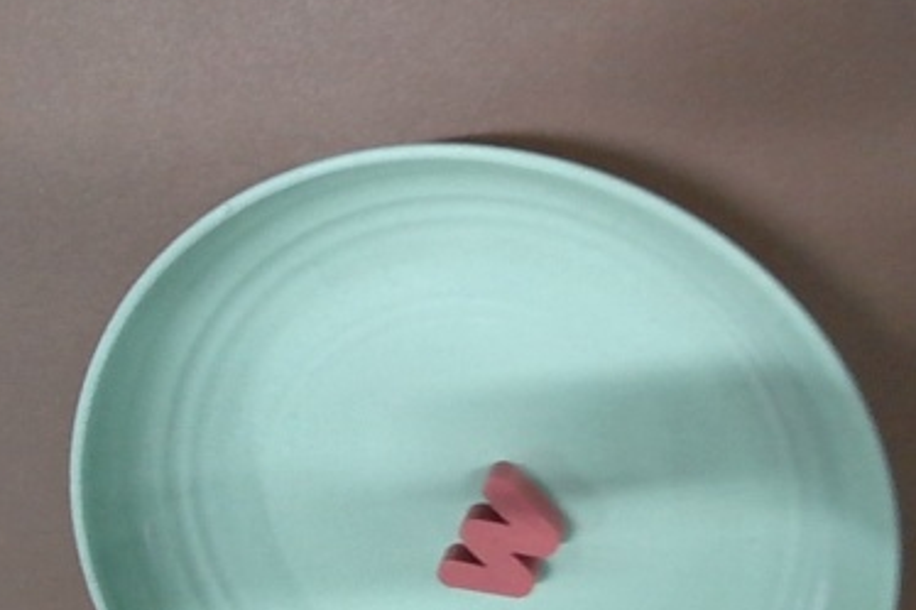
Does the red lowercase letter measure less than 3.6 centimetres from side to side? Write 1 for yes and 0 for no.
1

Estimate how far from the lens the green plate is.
24.1 centimetres

